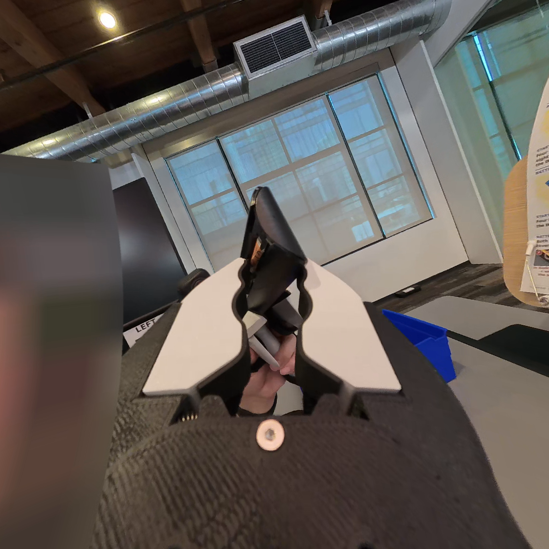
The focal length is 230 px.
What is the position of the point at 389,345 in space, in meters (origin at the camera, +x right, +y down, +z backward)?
(0.038, 0.023, -0.076)

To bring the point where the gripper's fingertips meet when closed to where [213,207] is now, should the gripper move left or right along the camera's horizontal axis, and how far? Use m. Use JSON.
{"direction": "left", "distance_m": 0.794}

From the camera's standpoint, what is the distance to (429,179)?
3.040 meters

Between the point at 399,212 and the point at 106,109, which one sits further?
the point at 399,212

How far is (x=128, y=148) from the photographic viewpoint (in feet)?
7.986

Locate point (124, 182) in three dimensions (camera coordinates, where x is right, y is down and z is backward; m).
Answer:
(-1.690, -1.036, -2.595)

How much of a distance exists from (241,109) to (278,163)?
76.8 cm

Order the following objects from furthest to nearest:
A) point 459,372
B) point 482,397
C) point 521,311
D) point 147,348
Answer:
point 521,311
point 459,372
point 482,397
point 147,348

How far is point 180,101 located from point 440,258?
3522 mm

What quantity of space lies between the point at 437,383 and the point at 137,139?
293.9 cm

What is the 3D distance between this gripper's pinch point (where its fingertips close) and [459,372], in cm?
51.7

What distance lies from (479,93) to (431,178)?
1321 mm

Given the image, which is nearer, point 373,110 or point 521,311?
point 521,311

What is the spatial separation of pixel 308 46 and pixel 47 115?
2.770 meters

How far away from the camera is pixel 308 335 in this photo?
8.0 centimetres

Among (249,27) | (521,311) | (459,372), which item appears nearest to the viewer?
(459,372)

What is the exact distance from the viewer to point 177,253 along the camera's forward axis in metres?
1.475

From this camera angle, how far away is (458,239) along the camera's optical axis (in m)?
3.080

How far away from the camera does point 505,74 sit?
3076 millimetres

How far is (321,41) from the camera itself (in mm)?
2177

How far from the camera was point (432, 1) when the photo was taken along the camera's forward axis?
2.216 metres

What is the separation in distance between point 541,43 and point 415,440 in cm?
560.9

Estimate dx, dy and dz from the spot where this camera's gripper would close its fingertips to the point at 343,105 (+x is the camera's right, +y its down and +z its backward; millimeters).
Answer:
(903, -2212, -2876)

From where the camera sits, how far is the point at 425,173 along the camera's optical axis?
9.951 feet

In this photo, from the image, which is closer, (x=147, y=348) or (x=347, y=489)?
(x=347, y=489)

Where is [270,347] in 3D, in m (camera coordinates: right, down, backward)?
(-0.004, 0.084, -0.266)

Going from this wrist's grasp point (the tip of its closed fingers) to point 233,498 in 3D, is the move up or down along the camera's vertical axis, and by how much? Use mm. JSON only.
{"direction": "down", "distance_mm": 47}
